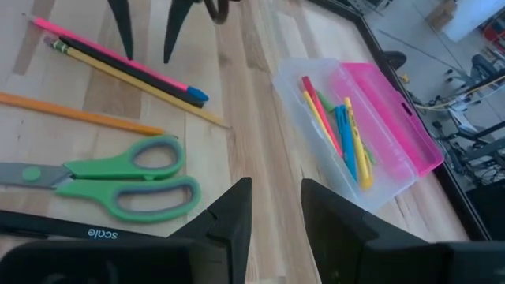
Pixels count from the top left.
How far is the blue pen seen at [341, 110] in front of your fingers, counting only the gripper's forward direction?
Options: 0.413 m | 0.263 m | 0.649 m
0.263 m
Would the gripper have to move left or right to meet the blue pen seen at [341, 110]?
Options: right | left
right
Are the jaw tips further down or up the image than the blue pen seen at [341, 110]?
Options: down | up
down
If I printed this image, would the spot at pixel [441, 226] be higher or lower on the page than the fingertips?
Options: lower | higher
lower
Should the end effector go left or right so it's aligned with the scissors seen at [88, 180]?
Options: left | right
left
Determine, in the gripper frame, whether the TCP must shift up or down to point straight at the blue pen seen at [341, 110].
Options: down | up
down
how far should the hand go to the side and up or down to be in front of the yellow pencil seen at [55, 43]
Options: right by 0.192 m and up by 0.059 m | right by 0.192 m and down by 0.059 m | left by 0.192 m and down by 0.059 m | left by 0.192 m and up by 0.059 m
left by 0.192 m and up by 0.059 m
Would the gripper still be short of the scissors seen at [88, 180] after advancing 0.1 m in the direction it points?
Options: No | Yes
No
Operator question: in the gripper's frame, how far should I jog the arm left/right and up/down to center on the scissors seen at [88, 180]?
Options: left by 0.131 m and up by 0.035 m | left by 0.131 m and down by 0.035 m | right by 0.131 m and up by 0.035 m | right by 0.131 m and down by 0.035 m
left by 0.131 m and down by 0.035 m
